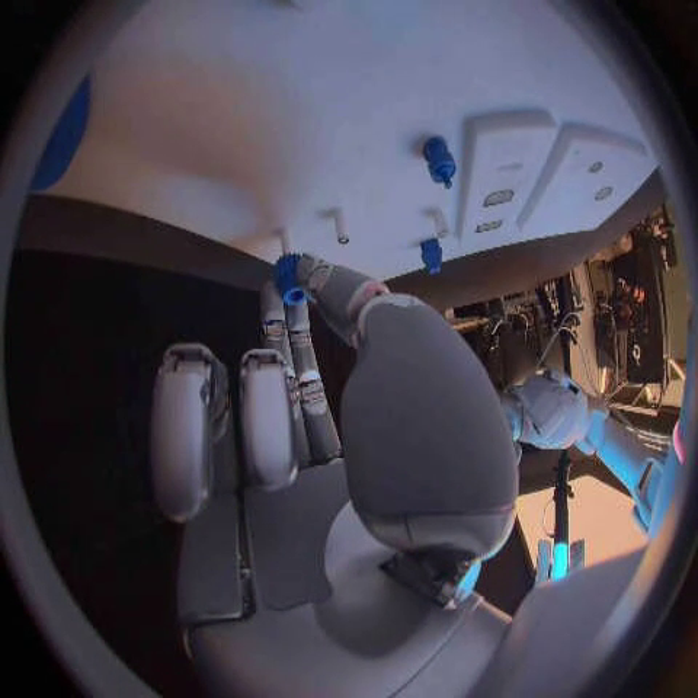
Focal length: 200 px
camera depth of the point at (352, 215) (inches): 4.9
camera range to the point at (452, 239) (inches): 6.4
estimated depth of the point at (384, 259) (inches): 7.7
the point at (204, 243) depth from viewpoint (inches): 4.5
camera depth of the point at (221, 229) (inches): 4.1
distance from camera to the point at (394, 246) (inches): 6.7
